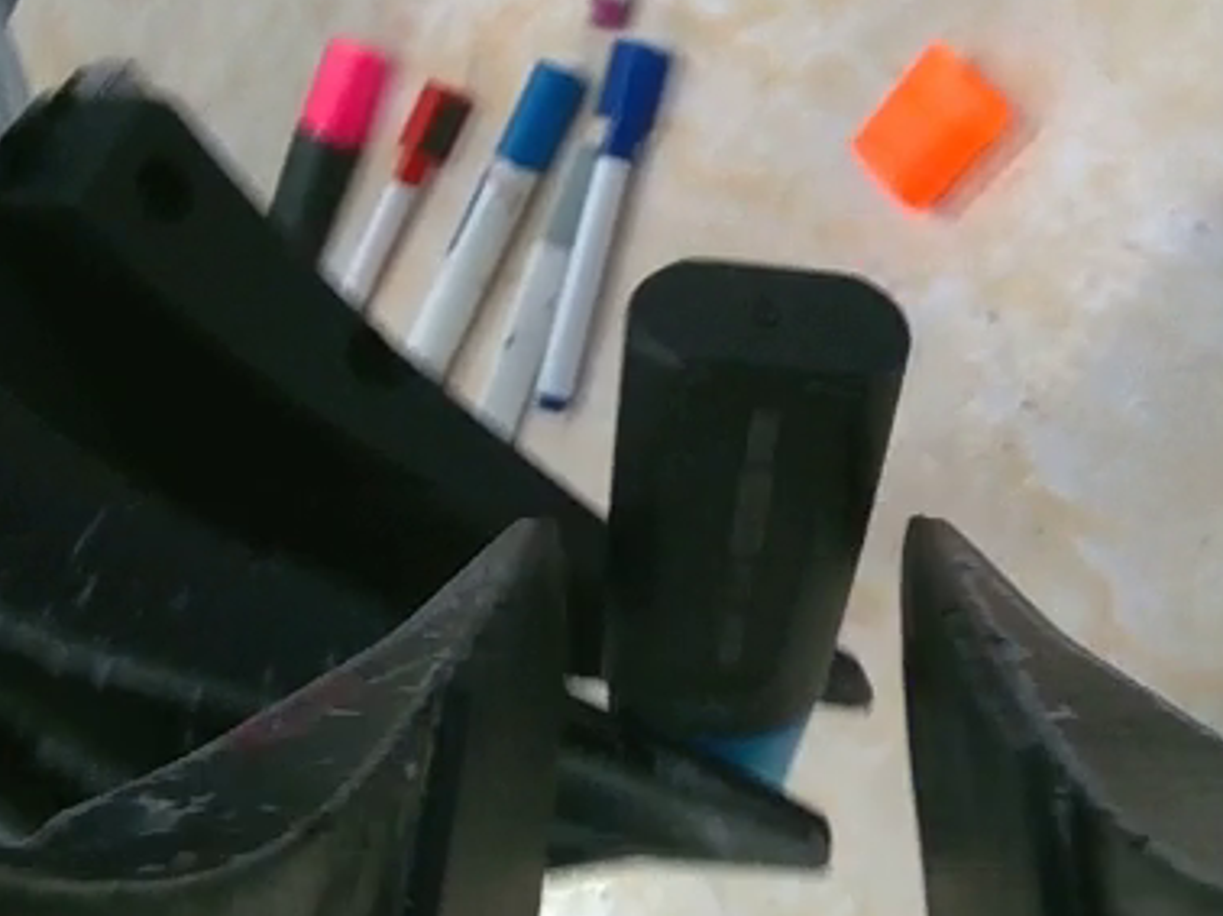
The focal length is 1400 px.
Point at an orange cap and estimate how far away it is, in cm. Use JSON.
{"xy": [939, 121], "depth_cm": 31.1}
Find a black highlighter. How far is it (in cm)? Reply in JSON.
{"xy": [758, 347], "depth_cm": 12.6}
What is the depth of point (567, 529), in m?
0.181
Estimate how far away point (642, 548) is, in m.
0.141
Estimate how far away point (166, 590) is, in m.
0.150
